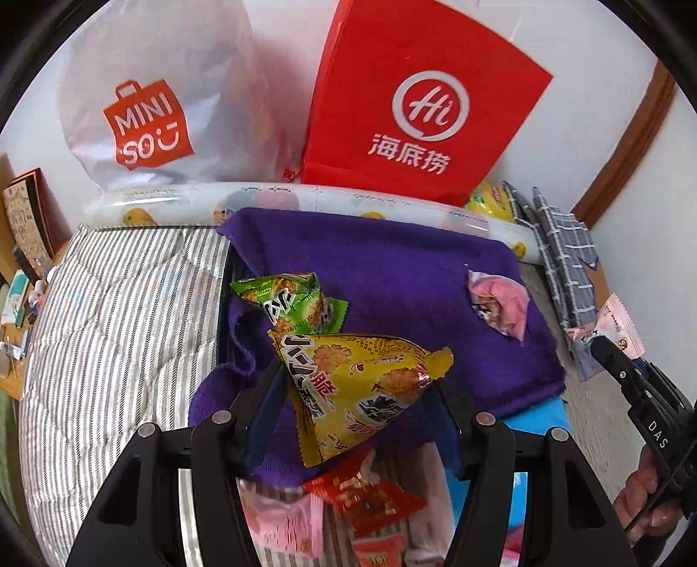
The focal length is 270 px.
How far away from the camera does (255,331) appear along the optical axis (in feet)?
0.615

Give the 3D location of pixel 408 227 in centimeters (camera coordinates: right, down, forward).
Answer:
(5.9, -7.5, 27.9)

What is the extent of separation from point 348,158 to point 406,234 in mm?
108

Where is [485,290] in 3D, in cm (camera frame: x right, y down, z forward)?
(13.3, -0.6, 24.9)

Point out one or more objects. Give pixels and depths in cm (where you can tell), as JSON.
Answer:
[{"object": "striped bed cover", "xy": [118, 314]}, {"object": "purple towel", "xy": [392, 262], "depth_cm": 28.1}]

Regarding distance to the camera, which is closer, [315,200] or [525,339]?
[315,200]

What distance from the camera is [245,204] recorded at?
22.4 cm

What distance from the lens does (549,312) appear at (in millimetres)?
343

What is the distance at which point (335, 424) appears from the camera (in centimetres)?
9.6

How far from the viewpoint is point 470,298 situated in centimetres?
28.7

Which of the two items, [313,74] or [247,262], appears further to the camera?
[313,74]

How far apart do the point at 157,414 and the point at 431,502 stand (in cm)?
19.7

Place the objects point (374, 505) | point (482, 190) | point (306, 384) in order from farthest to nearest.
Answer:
point (482, 190) > point (374, 505) > point (306, 384)

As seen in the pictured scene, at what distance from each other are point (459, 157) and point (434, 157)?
34 millimetres

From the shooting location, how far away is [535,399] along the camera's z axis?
0.195 m

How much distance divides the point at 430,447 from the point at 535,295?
33.7 cm

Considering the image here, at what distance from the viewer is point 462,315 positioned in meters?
0.270

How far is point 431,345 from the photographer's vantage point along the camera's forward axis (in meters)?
0.239
